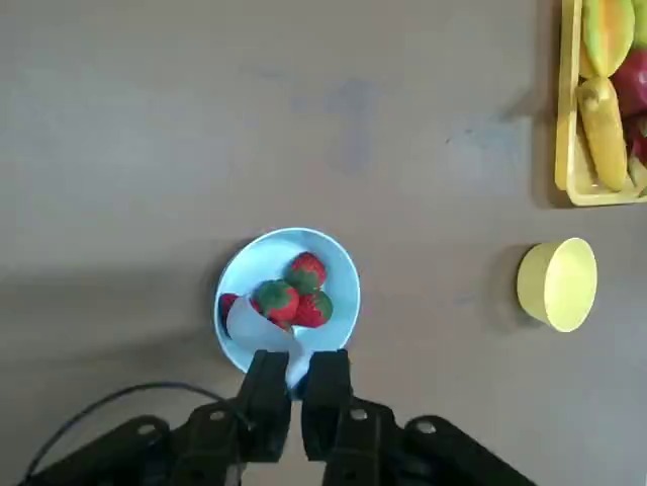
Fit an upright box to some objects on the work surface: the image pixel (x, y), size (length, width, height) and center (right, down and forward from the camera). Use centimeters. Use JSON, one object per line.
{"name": "light blue bowl", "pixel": [267, 257], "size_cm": [11.5, 10.4, 4.5], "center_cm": [-3.3, 3.9, 32.0]}

